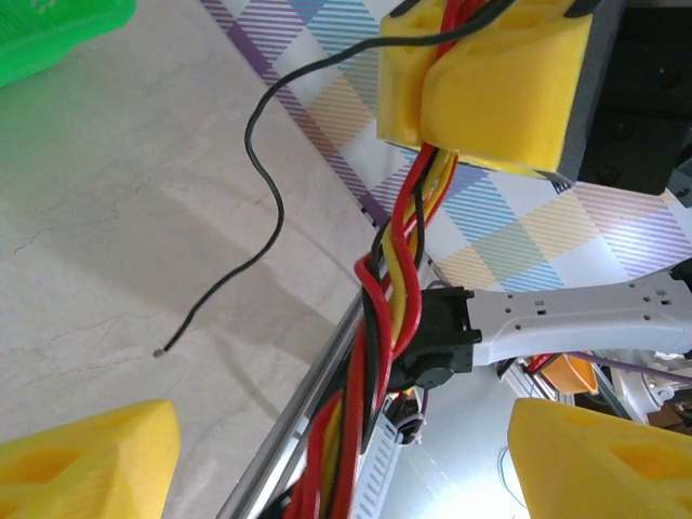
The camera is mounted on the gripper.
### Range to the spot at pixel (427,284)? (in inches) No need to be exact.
28

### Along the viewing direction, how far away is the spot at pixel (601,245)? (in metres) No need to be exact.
0.66

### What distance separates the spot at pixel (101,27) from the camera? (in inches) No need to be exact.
13

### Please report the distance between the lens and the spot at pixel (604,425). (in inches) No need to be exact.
3

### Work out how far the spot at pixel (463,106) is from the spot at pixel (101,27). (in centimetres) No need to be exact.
34

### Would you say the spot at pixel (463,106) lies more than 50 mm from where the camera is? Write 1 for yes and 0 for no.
1

